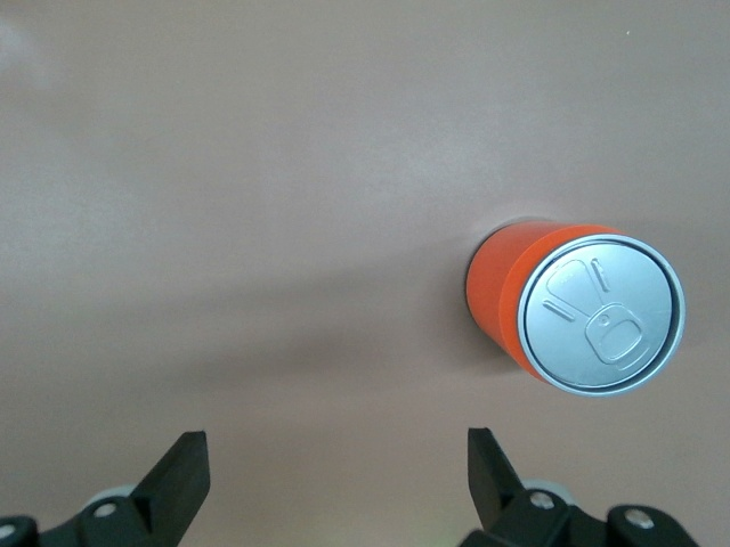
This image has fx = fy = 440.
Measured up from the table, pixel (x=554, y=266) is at 19.9 cm.
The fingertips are 47.4 cm off the table.
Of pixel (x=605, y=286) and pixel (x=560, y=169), pixel (x=605, y=286) is higher.
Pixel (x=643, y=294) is 20.0 cm above the table.
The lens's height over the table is 62.7 cm.
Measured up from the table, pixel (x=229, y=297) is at 0.0 cm.
